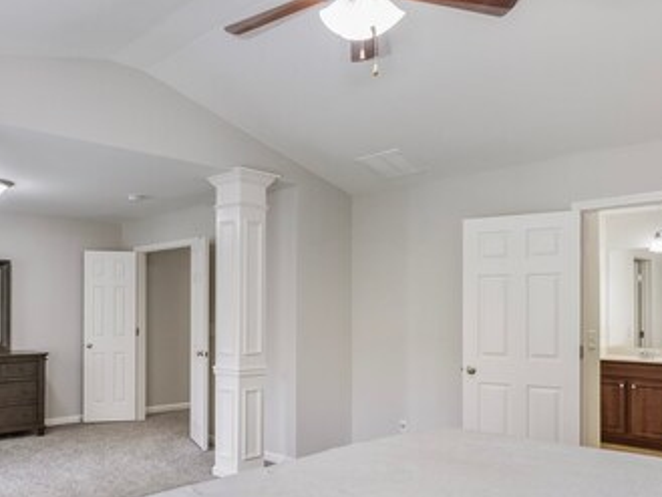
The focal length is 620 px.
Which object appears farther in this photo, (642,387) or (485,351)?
(642,387)

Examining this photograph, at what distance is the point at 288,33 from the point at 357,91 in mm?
649

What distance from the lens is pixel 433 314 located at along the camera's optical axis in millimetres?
4866

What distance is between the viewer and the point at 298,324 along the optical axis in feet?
15.9

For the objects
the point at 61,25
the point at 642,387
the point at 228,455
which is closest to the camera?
the point at 61,25

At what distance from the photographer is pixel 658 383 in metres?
5.39

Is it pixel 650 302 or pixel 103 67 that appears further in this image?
pixel 650 302

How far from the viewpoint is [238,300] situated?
4508 millimetres

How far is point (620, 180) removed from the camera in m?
4.17

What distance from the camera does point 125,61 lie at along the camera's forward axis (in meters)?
3.82

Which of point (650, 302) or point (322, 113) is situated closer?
point (322, 113)

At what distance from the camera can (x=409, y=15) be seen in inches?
127

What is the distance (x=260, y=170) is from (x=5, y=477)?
9.56ft

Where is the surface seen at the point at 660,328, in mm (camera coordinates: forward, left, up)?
(6161, -2966, -771)

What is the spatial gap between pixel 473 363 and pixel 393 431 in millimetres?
937

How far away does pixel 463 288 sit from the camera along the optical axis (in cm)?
457

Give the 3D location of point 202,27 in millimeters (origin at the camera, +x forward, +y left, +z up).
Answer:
(3389, 707, 1176)

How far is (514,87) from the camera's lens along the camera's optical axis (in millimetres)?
3715

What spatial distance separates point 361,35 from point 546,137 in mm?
2199

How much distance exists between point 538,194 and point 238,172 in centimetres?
206

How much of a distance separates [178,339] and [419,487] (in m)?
5.97

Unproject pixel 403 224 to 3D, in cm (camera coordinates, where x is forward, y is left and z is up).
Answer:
(509, -54, 17)

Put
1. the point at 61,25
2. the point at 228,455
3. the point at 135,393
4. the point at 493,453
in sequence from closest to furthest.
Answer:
the point at 493,453, the point at 61,25, the point at 228,455, the point at 135,393
